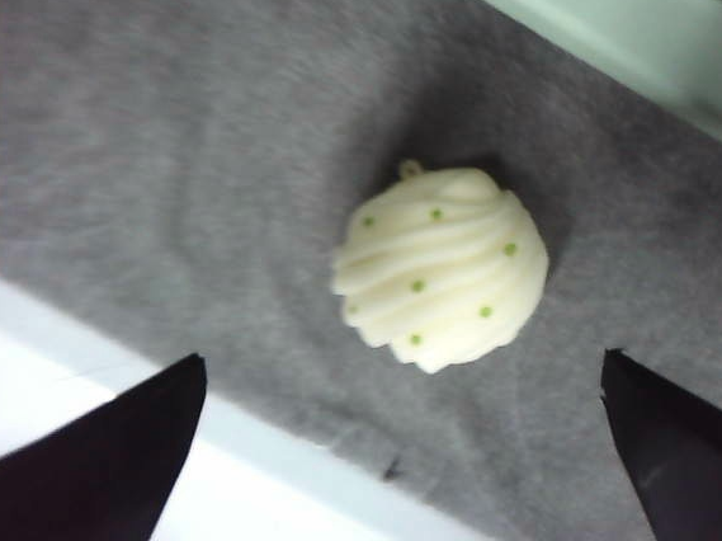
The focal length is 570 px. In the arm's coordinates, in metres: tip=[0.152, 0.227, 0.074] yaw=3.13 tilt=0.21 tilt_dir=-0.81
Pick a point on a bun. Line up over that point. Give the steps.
Bun: pixel (438, 267)
Going straight down, the gripper lands at: (421, 328)
Gap right in the picture ~ 0.004 m
Gap up in the picture ~ 0.016 m
Picture right, in the arm's axes = (cos(yaw), sin(yaw)) = (cos(3.13), sin(3.13)) = (-1.000, 0.012)
Picture up, in the arm's axes = (-sin(yaw), cos(yaw)) = (-0.012, -1.000)
Move = gap right * picture right + gap up * picture up = 0.004 * (-1.000, 0.012) + 0.016 * (-0.012, -1.000) = (-0.004, -0.016) m
New position = tip + move = (0.152, 0.227) + (-0.004, -0.016) = (0.148, 0.211) m
Distance to move = sqrt((-0.004)**2 + (-0.016)**2) = 0.016 m
Lined up to begin with (within 0.02 m)? 0.016 < 0.02, so yes
